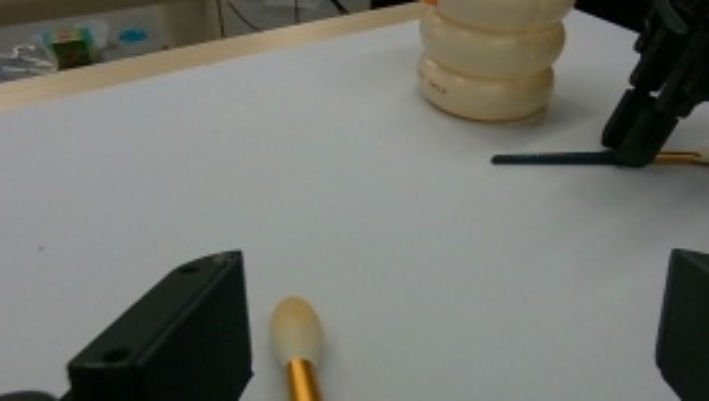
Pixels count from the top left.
The camera is separated from point (184, 128) by thirty-nine centimetres.
Depth comparison of point (519, 366) and point (357, 163): the farther is point (357, 163).
Of point (316, 1) and point (573, 120), the shallower in depth is point (573, 120).
The estimated distance from point (603, 69) to point (184, 128) is thirty-six centimetres.
